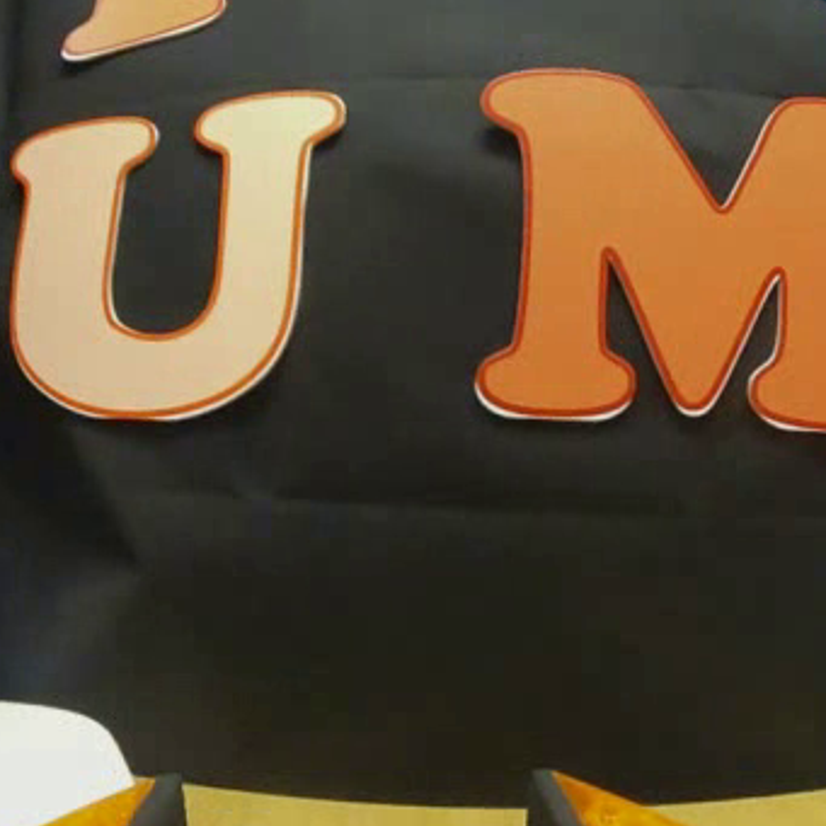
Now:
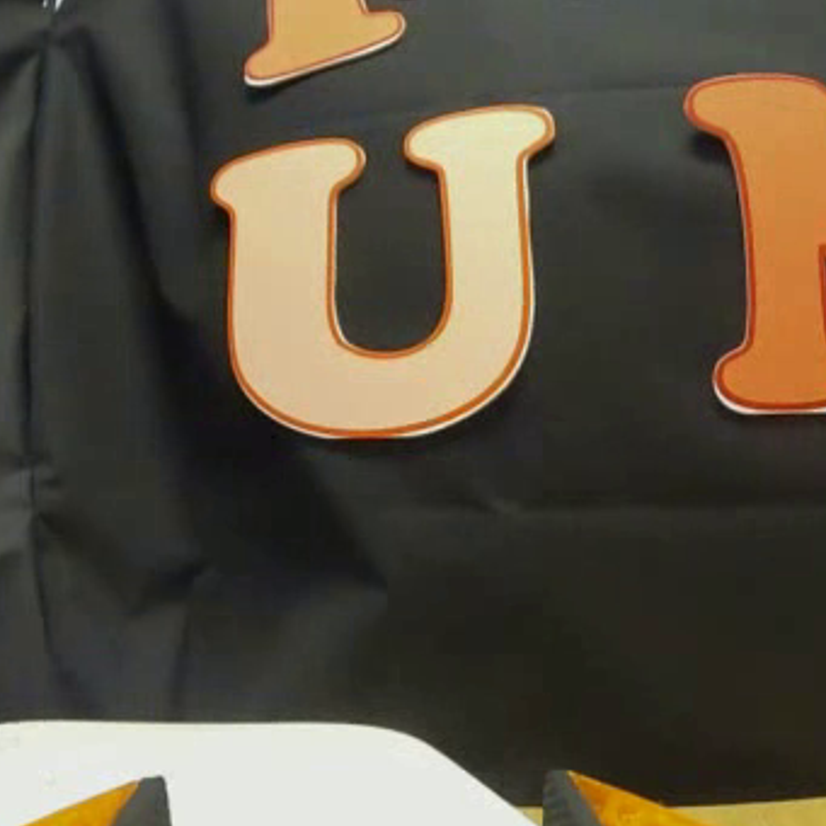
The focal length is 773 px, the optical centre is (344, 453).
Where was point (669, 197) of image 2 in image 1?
[458, 192]
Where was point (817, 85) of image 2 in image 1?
[629, 84]
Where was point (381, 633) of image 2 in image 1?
[139, 615]
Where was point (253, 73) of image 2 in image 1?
[71, 48]
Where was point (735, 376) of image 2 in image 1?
[498, 378]
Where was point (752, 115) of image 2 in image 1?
[550, 110]
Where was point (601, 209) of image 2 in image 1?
[385, 200]
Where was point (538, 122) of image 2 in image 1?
[330, 108]
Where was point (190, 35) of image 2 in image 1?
[29, 6]
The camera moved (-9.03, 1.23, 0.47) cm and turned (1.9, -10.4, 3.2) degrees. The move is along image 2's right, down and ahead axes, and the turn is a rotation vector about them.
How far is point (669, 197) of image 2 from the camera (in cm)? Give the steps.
Match in image 1: (458, 192)
Lens distortion: too large to triangulate
Depth by eye ≈ 58.8 cm
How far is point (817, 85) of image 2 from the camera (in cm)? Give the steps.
Match in image 1: (629, 84)
Lens distortion: too large to triangulate
Depth by eye ≈ 52.0 cm
